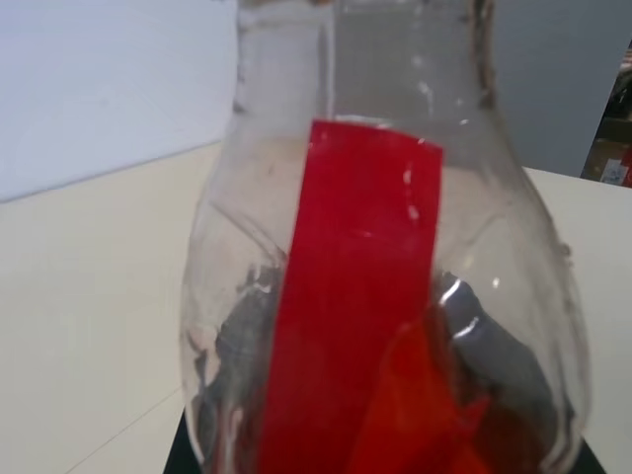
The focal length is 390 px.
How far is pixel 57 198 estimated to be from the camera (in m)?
0.462

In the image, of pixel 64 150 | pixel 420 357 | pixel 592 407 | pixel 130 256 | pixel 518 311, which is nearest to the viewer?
pixel 420 357

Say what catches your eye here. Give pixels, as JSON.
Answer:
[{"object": "bottle", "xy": [375, 246]}]

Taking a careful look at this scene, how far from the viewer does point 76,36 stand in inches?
17.57

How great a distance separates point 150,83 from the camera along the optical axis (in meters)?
0.534

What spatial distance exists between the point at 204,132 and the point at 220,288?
1.665ft

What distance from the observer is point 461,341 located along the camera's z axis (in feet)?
0.451

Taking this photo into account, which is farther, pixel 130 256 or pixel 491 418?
pixel 130 256

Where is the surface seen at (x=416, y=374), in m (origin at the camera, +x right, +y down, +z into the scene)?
(0.024, 0.033, 0.094)

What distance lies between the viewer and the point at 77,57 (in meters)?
0.453

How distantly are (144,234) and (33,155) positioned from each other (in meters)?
0.199

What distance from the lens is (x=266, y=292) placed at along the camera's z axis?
6.36 inches

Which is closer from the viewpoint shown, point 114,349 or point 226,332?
point 226,332

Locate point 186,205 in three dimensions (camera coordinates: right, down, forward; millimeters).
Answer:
(-150, -38, 453)

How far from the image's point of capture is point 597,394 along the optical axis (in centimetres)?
23.7

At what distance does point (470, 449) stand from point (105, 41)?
0.566 meters

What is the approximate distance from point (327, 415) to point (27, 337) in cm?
26.3

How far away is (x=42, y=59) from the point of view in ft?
1.410
